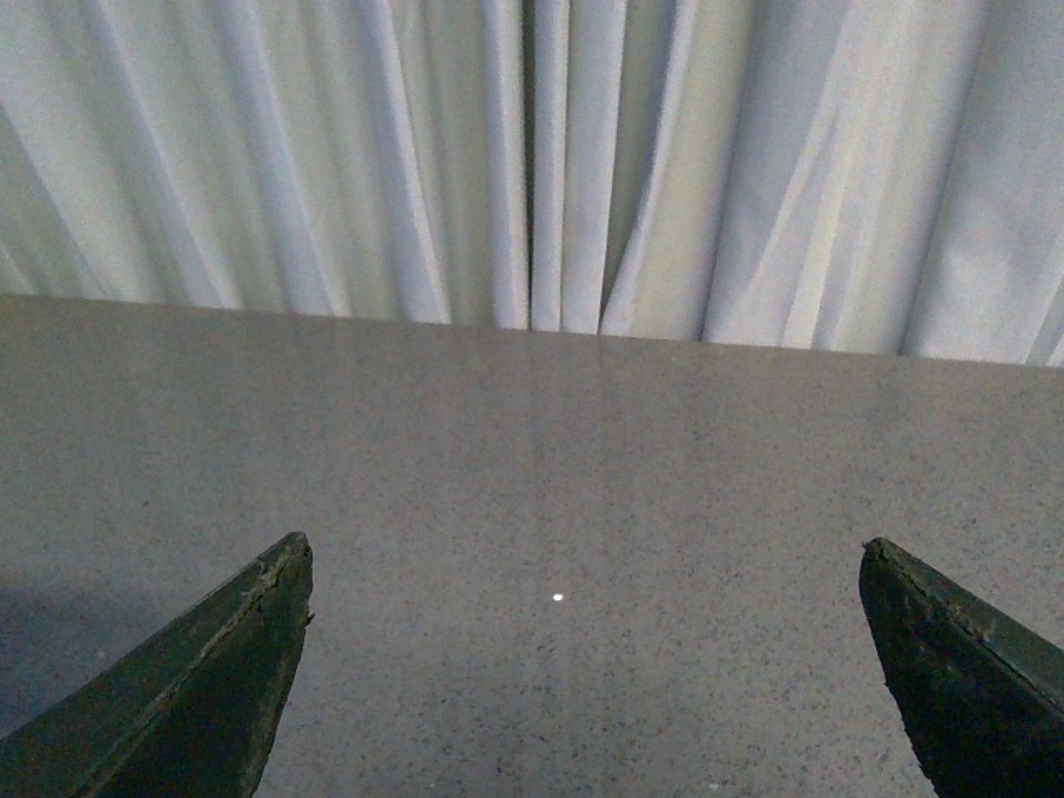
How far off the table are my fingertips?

22.9 centimetres

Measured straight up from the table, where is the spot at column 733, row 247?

10.4 centimetres

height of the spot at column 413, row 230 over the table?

10.5 centimetres

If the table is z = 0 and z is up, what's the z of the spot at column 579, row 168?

17.1 centimetres

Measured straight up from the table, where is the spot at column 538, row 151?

18.3 centimetres

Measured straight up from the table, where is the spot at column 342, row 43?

27.0 centimetres

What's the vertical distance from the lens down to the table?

30.2 centimetres

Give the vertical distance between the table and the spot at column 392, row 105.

22.2 centimetres

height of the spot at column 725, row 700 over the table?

0.0 centimetres

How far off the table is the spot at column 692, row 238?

10.1 centimetres

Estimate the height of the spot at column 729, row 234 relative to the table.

11.4 centimetres

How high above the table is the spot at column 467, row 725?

0.0 centimetres

